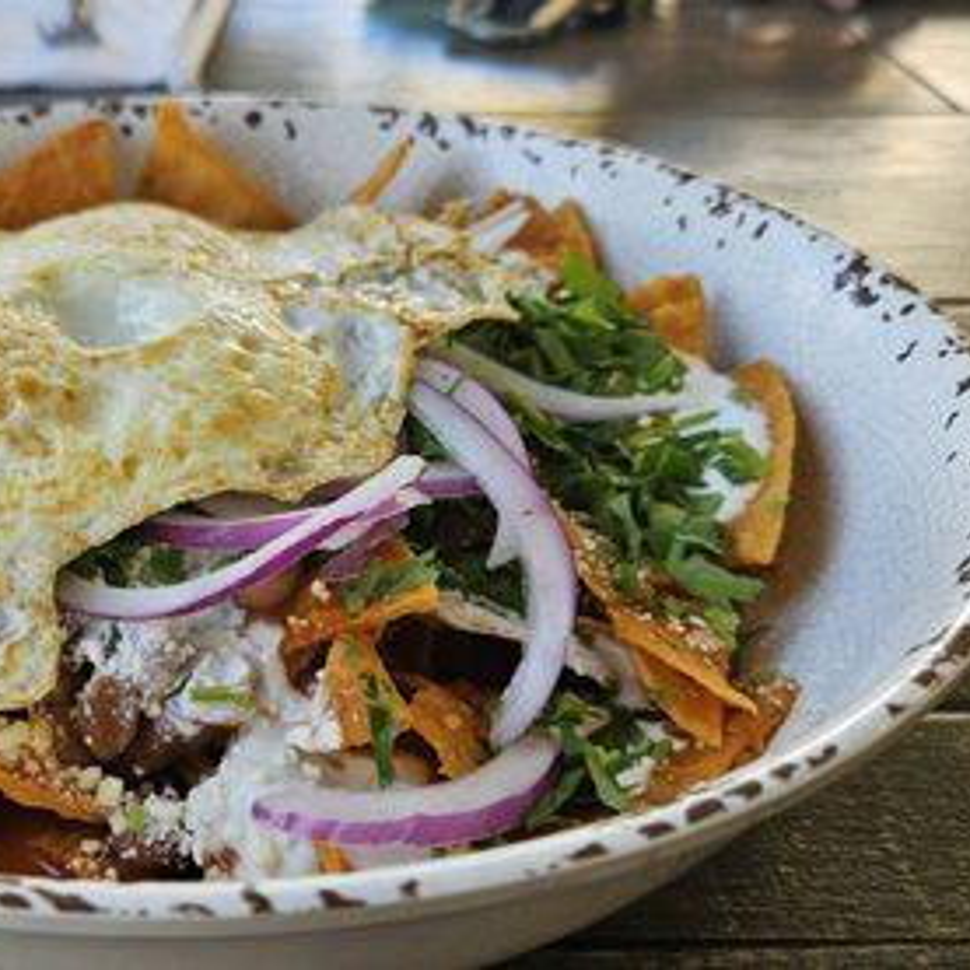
sensor-to-speckled bowl rim distance = 28.4 cm
the sliced red onion ring at x=246, y=565 depth value = 35.9 cm
